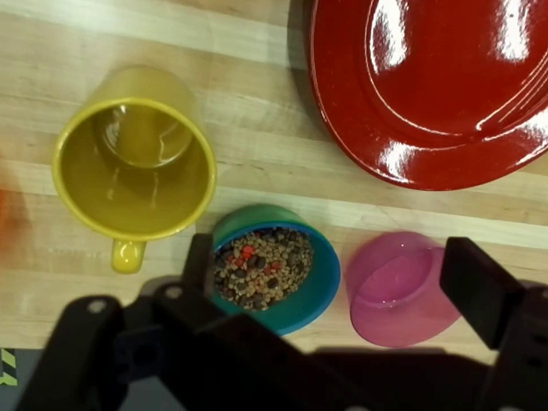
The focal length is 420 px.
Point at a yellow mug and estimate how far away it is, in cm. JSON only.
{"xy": [134, 166], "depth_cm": 31.9}
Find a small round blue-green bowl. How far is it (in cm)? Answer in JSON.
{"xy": [291, 314], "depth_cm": 37.7}
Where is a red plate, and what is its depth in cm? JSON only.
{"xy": [459, 81], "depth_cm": 33.5}
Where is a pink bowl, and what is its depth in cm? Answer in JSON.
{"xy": [403, 310], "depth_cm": 44.0}
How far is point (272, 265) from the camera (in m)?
0.365
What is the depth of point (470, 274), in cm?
14.0
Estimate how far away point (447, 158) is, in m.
0.352
